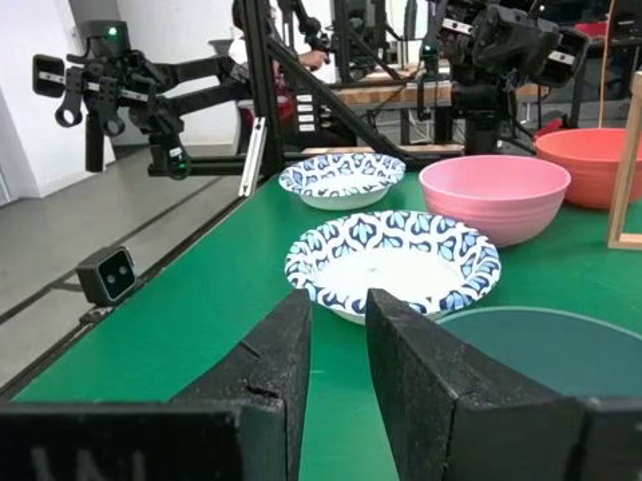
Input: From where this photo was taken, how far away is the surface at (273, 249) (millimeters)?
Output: 522
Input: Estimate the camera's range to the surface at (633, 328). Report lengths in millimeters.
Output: 339
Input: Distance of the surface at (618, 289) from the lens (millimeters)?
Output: 387
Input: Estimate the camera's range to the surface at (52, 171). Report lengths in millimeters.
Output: 4005
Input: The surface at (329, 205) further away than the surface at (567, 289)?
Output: yes
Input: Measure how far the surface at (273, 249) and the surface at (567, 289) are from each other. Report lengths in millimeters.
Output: 308
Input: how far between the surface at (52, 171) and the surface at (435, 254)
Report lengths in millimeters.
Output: 4498
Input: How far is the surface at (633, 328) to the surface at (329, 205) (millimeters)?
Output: 362
